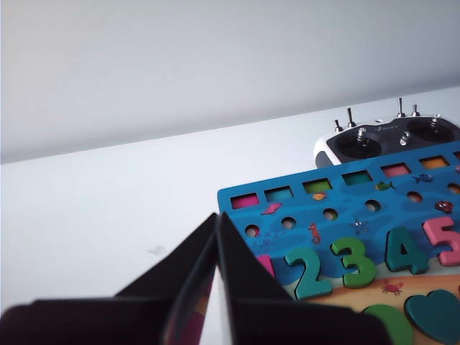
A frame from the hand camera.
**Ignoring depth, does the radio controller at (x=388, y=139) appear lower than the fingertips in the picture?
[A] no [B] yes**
[A]

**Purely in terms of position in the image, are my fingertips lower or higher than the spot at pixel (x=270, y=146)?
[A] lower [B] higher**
[A]

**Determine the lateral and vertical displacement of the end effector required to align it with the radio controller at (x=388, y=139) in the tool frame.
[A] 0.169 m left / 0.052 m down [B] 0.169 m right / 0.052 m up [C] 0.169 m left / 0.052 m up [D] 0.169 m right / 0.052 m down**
[D]

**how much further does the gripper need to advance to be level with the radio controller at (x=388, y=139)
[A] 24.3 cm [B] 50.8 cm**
[A]

